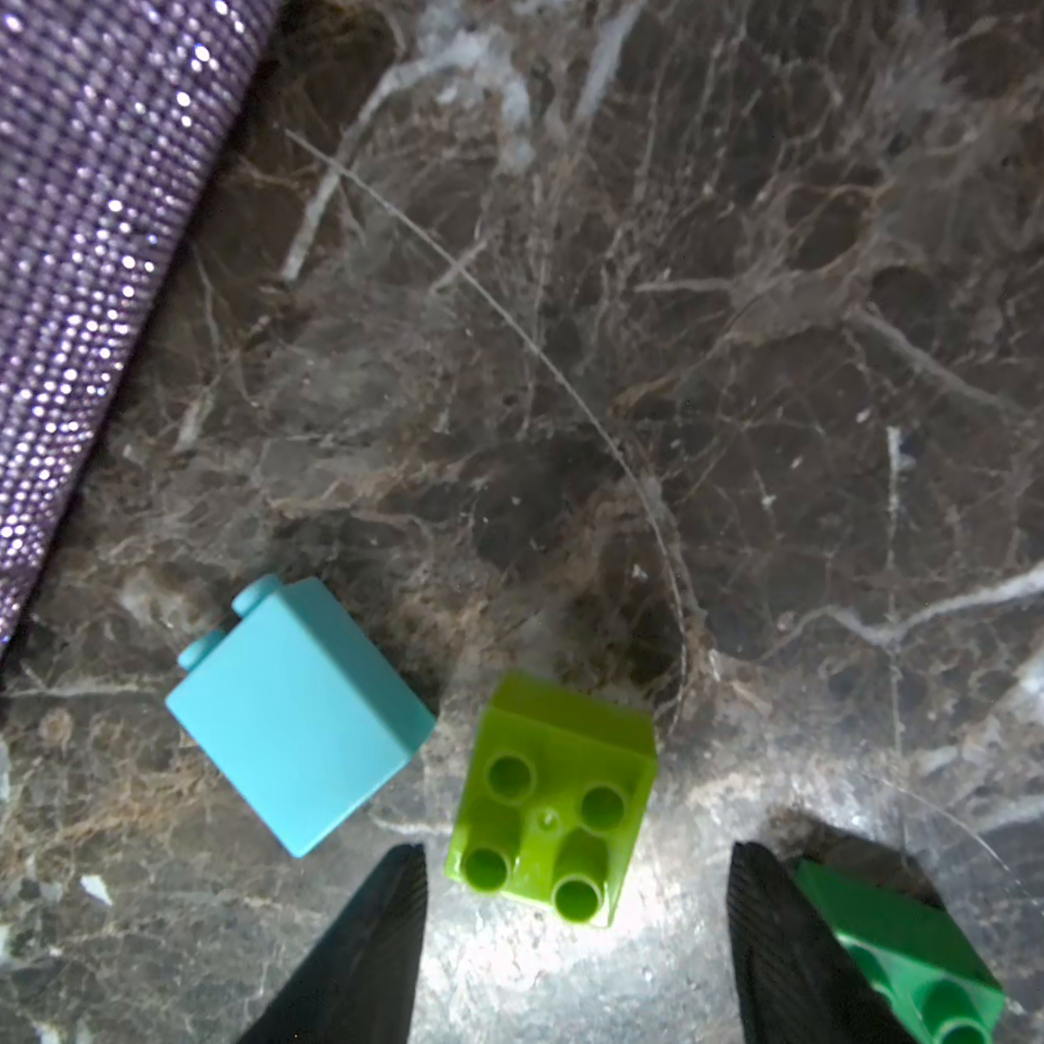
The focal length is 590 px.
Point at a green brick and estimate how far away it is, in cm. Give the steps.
Position in the image: (564, 766)
Endpoints: (469, 774), (640, 826)
Size in pixels = √((640 - 469)² + (826 - 774)²) = 179 px
True size ≈ 3.0 cm
Distance = focal length × true size / size in pixels = 590 × 3.0 / 179 = 9.9 cm
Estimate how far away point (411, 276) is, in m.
0.114
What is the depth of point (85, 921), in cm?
13.8
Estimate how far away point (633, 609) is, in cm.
11.8
